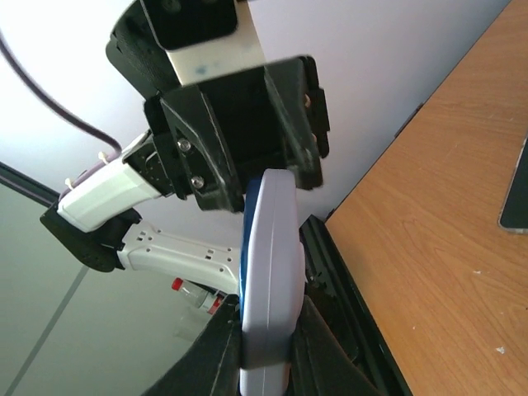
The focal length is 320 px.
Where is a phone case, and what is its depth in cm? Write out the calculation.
Pixel: (272, 273)
Edge pixels: (238, 282), (304, 282)
Apparent size = 304 - 238 = 66 px
True size ≈ 1.5 cm
Distance = focal length · true size / apparent size = 320 · 1.5 / 66 = 7.3 cm
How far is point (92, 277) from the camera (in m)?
0.856
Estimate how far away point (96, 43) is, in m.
0.624
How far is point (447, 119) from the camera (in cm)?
52.7
